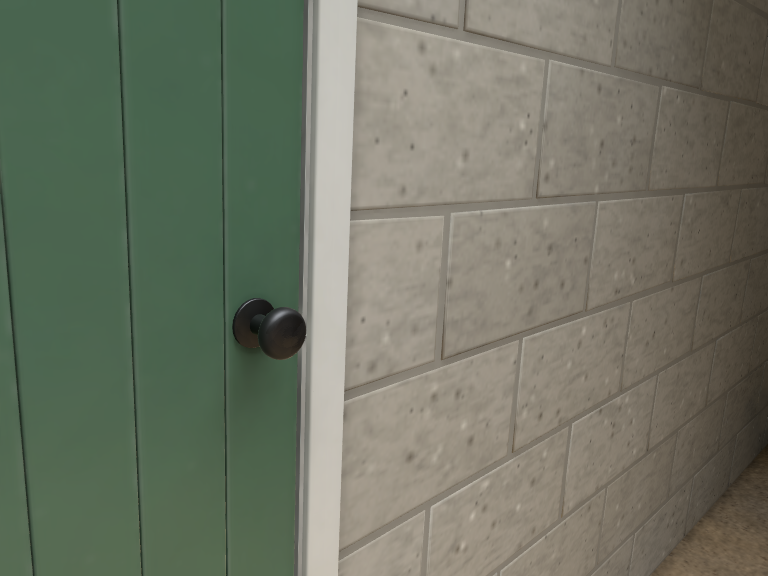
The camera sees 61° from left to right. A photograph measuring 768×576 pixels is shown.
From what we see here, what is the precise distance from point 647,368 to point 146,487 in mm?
1281

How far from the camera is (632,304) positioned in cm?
144.2

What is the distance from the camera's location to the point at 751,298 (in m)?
2.17

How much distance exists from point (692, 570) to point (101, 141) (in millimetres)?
2065

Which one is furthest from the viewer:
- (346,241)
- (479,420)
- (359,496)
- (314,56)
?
(479,420)

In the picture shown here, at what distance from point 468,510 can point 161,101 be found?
0.81 metres

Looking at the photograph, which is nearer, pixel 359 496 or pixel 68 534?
pixel 68 534

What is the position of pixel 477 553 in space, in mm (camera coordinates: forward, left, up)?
(1140, -162, -461)

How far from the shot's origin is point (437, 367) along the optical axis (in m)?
0.95

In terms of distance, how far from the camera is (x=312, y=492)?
0.79 m

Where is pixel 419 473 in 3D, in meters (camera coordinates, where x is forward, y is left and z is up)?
(0.967, -0.052, -0.273)

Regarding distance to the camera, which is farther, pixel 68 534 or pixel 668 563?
pixel 668 563

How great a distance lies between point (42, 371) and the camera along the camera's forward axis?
54.4 cm

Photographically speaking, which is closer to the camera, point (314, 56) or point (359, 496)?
point (314, 56)

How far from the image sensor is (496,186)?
974 millimetres

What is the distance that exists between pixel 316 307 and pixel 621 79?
0.80 meters

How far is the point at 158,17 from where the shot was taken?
22.03 inches

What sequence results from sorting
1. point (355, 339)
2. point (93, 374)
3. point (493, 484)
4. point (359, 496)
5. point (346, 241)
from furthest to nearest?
1. point (493, 484)
2. point (359, 496)
3. point (355, 339)
4. point (346, 241)
5. point (93, 374)

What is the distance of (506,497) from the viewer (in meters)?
1.18

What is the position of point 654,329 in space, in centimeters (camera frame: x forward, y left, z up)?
(156.8, -64.6, -9.9)

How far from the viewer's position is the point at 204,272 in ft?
2.10

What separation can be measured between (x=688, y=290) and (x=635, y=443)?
0.42 meters

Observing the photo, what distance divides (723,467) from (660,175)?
4.617 ft
